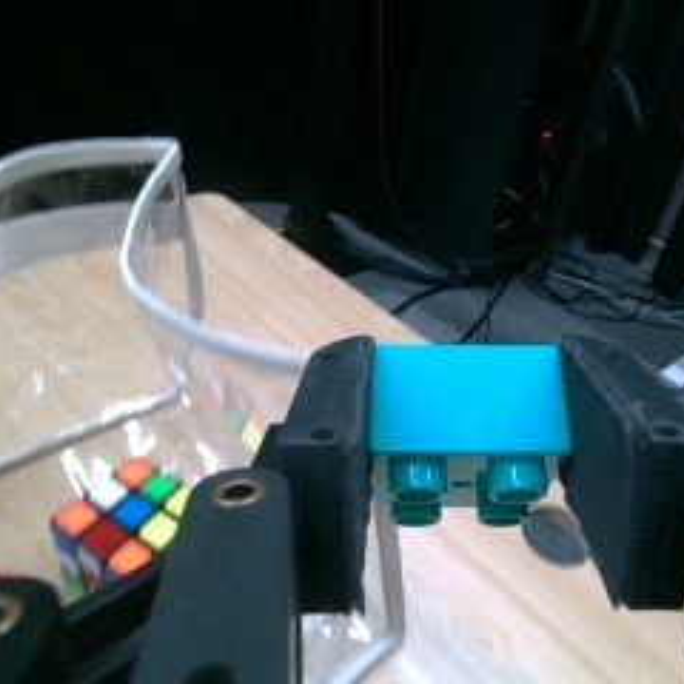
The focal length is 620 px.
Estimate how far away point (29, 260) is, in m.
0.32
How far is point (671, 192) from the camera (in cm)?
213.9
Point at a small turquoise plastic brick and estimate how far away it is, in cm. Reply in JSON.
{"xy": [468, 437], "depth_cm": 9.1}
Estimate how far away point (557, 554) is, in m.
0.41
